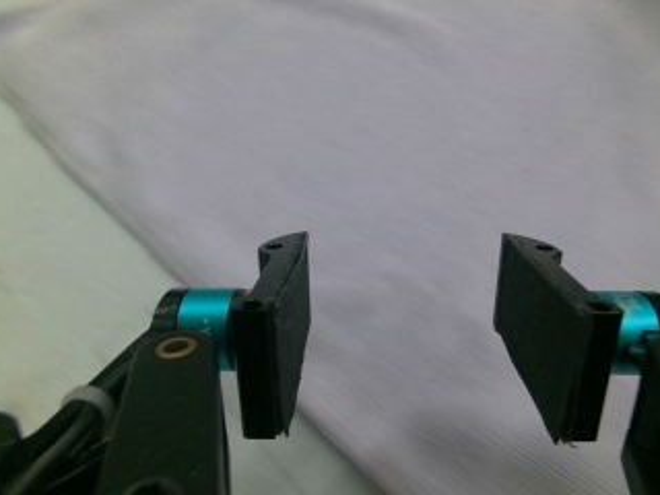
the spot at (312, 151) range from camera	7.7 inches
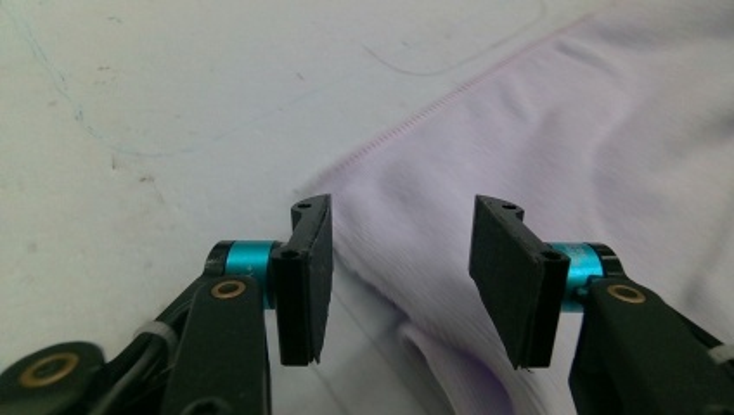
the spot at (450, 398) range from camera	4.8 inches
